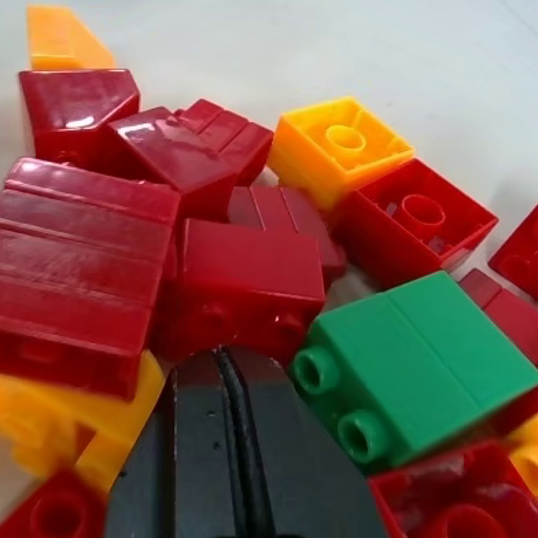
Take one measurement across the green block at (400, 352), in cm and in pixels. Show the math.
Real size ≈ 3.2 cm
Edge pixels: (365, 297), (456, 437)
Apparent size = √((456 - 365)² + (437 - 297)²) = 167 px
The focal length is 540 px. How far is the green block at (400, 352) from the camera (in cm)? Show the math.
Distance = focal length × real size / apparent size = 540 × 3.2 / 167 = 10.3 cm
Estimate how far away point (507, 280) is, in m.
0.162
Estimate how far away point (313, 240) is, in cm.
12.1
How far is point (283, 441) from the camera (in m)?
0.068
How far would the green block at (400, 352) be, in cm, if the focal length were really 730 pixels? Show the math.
Distance = focal length × real size / apparent size = 730 × 3.2 / 167 = 14.0 cm
